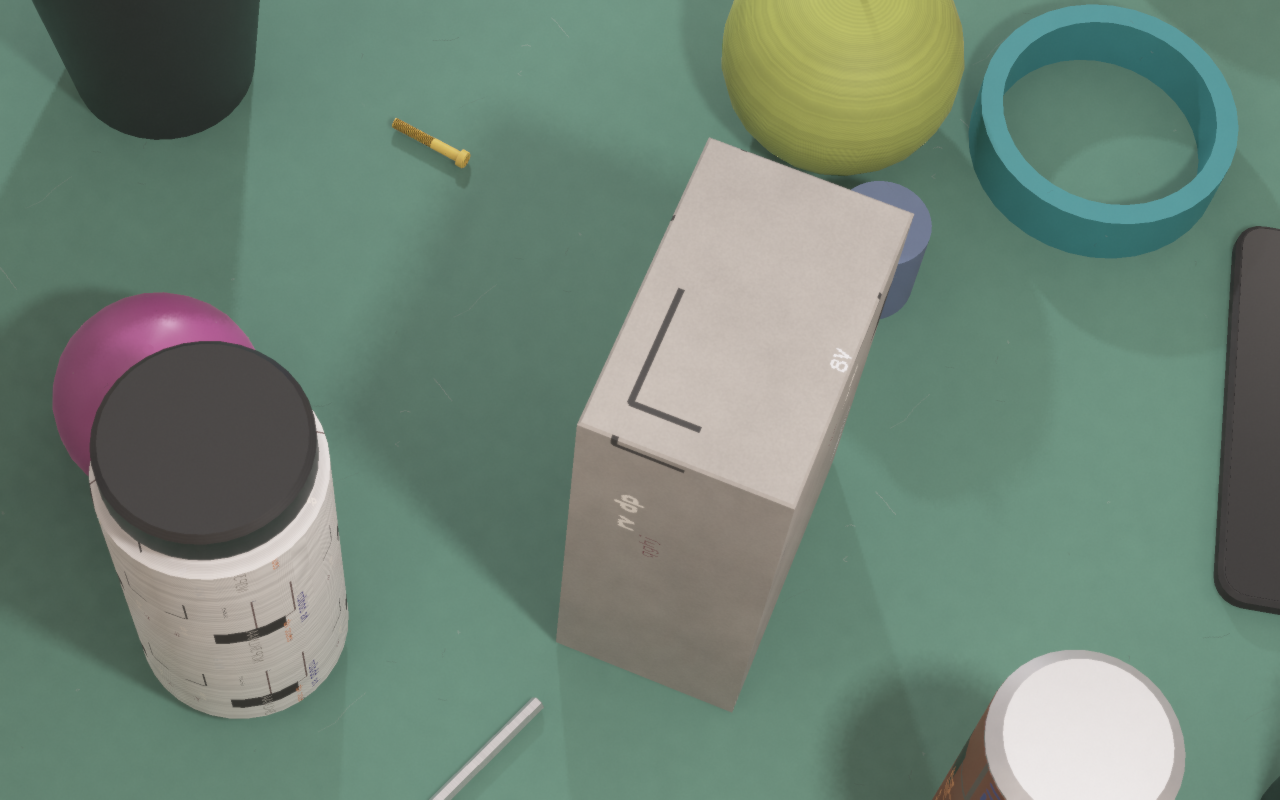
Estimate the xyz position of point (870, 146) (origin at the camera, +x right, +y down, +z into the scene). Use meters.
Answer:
(0.077, -0.085, 0.808)

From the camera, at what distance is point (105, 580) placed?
2.526 feet

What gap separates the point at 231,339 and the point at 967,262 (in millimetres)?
261

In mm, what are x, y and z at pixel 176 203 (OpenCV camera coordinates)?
(-160, -68, 832)

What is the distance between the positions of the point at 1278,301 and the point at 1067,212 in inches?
3.18

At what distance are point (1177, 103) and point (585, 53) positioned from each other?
216 millimetres

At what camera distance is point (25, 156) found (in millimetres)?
836

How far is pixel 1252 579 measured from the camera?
0.79m

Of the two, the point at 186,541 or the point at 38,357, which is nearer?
the point at 186,541

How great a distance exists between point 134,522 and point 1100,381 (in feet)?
1.16

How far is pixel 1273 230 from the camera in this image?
2.778 ft

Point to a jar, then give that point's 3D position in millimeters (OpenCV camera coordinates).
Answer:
(222,526), at (-109, 33, 628)

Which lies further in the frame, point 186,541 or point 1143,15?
point 1143,15

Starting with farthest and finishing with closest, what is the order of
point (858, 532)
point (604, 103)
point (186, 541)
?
1. point (604, 103)
2. point (858, 532)
3. point (186, 541)

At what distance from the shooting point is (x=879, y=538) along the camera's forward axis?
79.4cm

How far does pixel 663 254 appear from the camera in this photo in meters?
0.65

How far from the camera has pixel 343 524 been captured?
78.4cm

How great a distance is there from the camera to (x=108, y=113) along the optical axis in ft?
2.73
